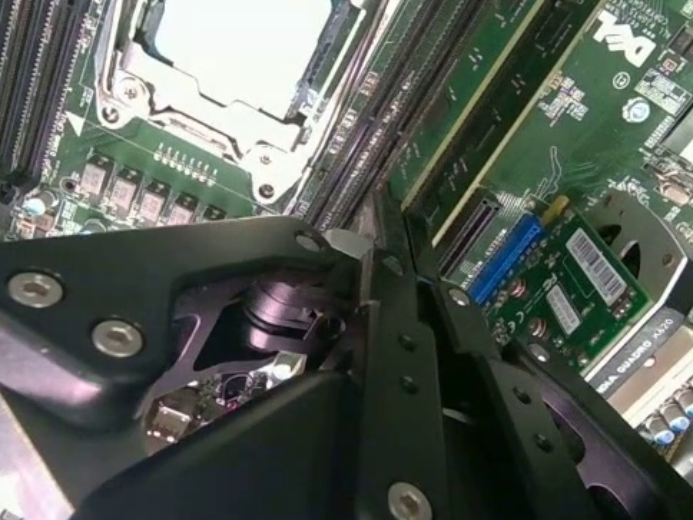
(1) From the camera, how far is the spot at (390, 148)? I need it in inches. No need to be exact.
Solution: 7 in
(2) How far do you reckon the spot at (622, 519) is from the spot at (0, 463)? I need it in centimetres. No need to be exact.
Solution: 10 cm
